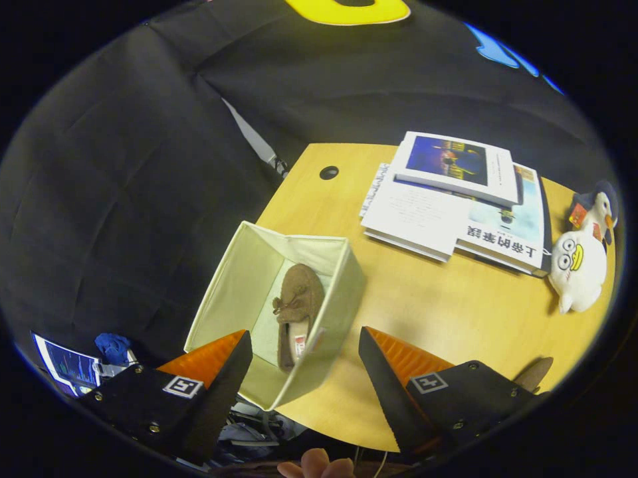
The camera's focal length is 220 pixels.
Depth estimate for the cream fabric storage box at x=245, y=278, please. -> 0.368m
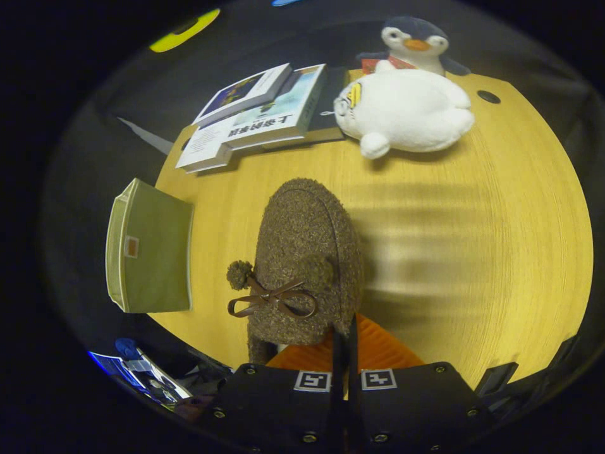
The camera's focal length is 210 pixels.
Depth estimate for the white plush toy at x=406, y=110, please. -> 0.173m
